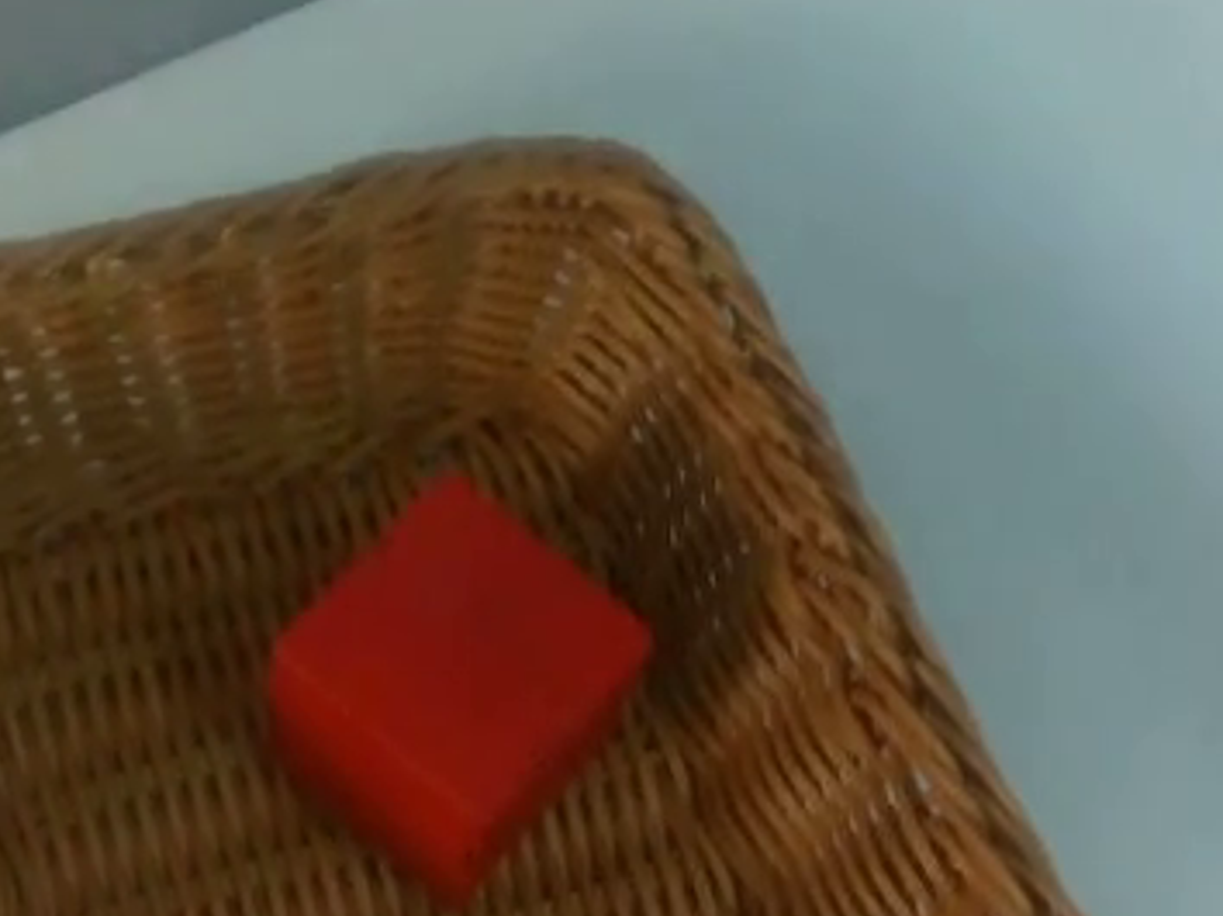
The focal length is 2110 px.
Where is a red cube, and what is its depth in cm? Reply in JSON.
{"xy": [464, 661], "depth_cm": 36.5}
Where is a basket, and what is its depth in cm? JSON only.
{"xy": [32, 489], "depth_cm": 41.8}
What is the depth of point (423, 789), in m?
0.358
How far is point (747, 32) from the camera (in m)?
0.516
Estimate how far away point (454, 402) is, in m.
0.442
